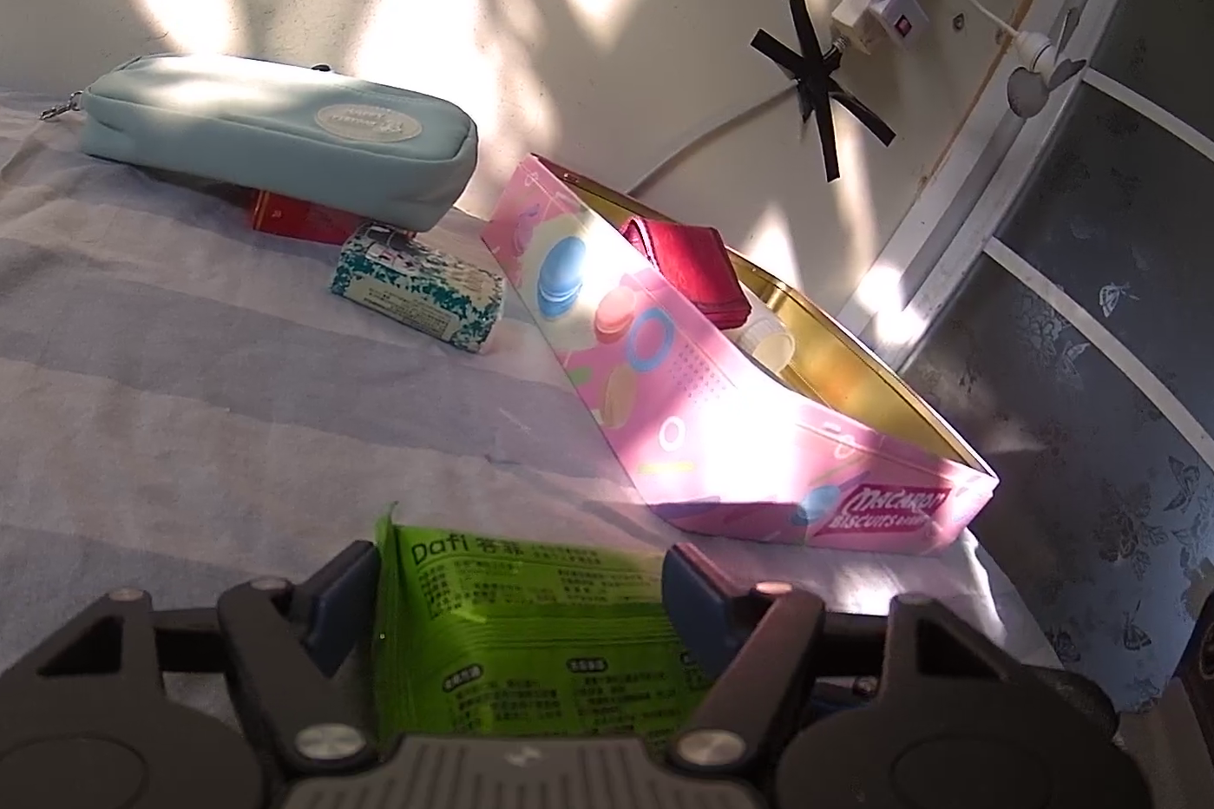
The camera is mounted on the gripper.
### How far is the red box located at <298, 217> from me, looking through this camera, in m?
0.299 m.

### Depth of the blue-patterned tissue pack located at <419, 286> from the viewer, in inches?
10.8 in.

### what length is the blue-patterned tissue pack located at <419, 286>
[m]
0.075 m.

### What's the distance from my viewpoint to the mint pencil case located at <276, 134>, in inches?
10.7 in.

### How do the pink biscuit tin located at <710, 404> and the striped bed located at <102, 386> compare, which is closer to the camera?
The striped bed.

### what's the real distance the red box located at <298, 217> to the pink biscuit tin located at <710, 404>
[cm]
21.3 cm.

